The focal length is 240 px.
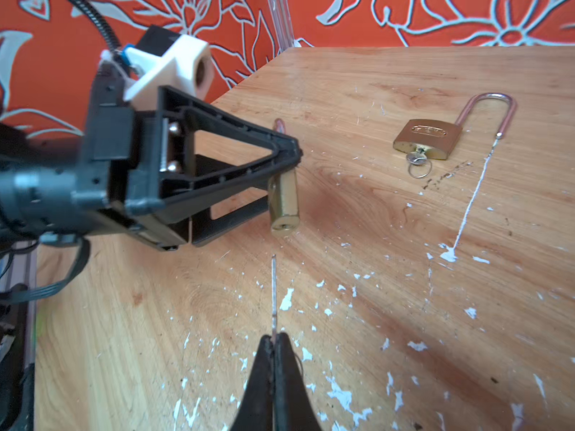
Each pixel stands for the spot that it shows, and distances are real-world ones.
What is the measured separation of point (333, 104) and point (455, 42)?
251mm

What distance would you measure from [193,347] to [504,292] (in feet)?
0.820

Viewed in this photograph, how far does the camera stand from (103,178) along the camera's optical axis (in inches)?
3.82

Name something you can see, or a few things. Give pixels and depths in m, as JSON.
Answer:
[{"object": "key", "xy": [274, 291], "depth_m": 0.228}]

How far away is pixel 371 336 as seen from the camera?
0.188 m

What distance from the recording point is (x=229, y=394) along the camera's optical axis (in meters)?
0.188

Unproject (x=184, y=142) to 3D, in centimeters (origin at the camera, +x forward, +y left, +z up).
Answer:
(12.3, 5.5, 3.6)

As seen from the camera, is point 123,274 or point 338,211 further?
point 123,274

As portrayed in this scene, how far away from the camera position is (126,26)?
454 millimetres

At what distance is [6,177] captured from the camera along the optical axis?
0.372 ft

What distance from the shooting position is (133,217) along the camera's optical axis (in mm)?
106

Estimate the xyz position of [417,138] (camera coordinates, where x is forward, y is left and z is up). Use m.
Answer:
(0.284, -0.148, 0.084)

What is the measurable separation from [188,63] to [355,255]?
201 millimetres

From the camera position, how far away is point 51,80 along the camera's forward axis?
41.3 cm

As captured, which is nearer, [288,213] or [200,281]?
[288,213]

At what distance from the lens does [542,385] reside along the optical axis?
0.151 meters

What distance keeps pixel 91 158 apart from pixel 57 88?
516 millimetres

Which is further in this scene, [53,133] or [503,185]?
[53,133]
